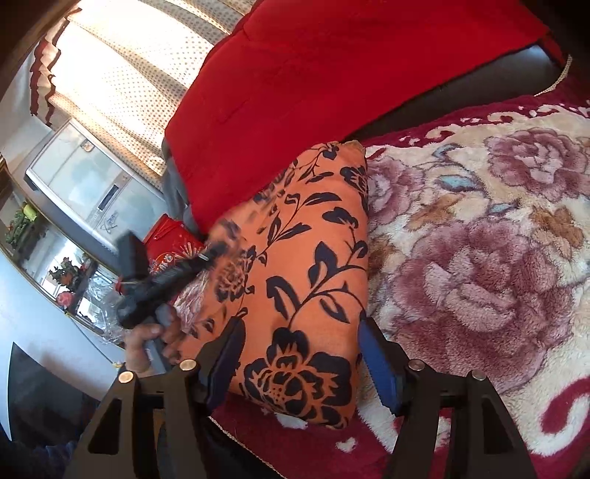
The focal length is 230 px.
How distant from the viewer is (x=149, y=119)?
82.5 centimetres

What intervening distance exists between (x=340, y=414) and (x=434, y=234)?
0.514 ft

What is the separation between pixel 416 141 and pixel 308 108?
0.26m

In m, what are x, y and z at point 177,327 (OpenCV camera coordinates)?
(-0.155, 0.089, 0.256)

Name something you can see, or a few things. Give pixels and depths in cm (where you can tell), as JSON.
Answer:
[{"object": "plush rose-patterned blanket", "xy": [479, 258], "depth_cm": 12.8}, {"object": "red cushion", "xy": [350, 74], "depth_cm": 32.2}, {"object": "orange floral garment", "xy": [310, 280]}]

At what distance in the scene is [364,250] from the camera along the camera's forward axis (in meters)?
0.16

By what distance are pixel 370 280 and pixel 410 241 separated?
0.05 meters

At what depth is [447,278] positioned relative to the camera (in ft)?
0.46

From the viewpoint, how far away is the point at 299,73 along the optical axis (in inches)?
14.90

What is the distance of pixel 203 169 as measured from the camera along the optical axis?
0.68 meters

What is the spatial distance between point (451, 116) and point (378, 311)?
1.056ft

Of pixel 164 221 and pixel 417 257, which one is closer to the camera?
pixel 417 257

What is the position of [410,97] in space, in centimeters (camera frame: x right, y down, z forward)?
(19.5, -27.8, 28.1)

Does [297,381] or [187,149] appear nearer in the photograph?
[297,381]

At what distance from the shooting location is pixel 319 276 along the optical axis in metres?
0.15

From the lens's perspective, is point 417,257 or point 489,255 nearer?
point 489,255

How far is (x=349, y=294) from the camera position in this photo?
0.454 feet

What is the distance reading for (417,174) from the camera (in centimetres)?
22.4
